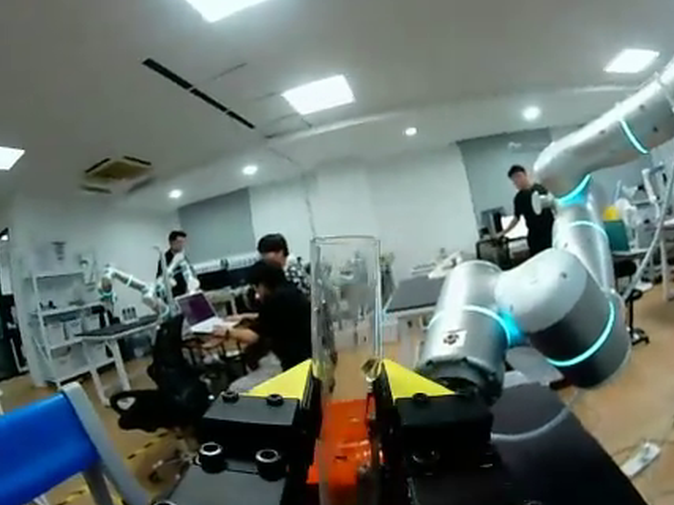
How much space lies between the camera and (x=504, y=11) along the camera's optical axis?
1.816 m

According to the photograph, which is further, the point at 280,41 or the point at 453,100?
the point at 453,100

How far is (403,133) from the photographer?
4.263 metres

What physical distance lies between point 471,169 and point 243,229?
368.8 cm

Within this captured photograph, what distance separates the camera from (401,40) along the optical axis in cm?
223.0

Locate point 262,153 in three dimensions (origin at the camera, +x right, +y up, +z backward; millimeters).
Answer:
(-966, 1271, -4141)

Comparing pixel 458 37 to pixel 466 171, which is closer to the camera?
pixel 458 37

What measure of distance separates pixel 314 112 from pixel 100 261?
145.35 inches

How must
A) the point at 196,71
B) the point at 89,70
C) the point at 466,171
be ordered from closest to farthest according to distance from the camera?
the point at 89,70 → the point at 196,71 → the point at 466,171

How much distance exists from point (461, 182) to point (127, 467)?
5.214 metres

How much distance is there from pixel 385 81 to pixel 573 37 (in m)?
1.963

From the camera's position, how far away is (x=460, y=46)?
236.3 centimetres

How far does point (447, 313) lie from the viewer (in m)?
0.360

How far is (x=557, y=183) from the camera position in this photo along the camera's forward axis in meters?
0.538

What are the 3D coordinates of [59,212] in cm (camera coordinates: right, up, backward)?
(-387.6, 50.8, -345.4)

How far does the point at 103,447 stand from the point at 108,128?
3.281m

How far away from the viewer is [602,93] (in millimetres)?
3116

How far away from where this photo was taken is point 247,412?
0.078 m

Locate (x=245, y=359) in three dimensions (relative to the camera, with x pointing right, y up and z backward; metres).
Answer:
(-0.725, -0.848, -2.502)

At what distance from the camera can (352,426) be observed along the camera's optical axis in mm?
97

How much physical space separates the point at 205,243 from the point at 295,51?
3.901 m

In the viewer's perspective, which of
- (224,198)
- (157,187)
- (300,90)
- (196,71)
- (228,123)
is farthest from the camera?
(224,198)

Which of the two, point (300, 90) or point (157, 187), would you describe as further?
point (157, 187)
